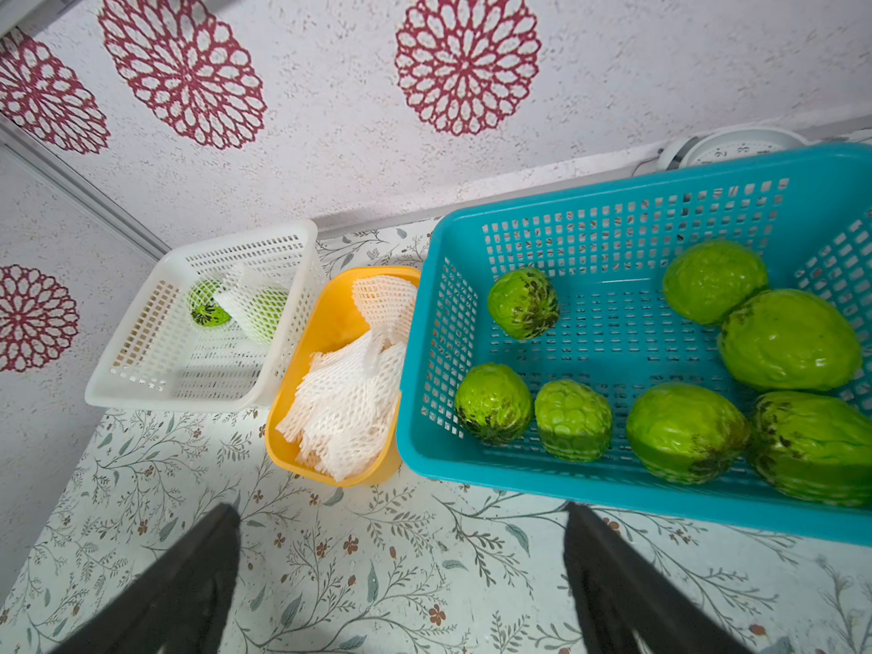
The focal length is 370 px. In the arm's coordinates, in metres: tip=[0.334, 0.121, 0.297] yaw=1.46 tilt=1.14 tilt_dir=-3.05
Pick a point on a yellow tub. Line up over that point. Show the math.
Yellow tub: pixel (337, 316)
Spot straight below the gripper: (542, 584)
Error right in the image ~ -0.207 m
Error up in the image ~ 0.291 m
Image right, in the arm's axes = (cos(yaw), sin(yaw)) = (cos(1.46), sin(1.46)) = (0.111, 0.994)
Image up, in the arm's axes = (-sin(yaw), cos(yaw)) = (-0.994, 0.111)
Move = error right * image right + error up * image up = -0.207 * (0.111, 0.994) + 0.291 * (-0.994, 0.111) = (-0.312, -0.173) m
Target = tip + move = (0.334, 0.121) + (-0.312, -0.173) = (0.022, -0.052) m
Distance to move = sqrt((-0.312)**2 + (-0.173)**2) = 0.357 m
Already lined up (within 0.02 m)? 0.357 >= 0.02, so no
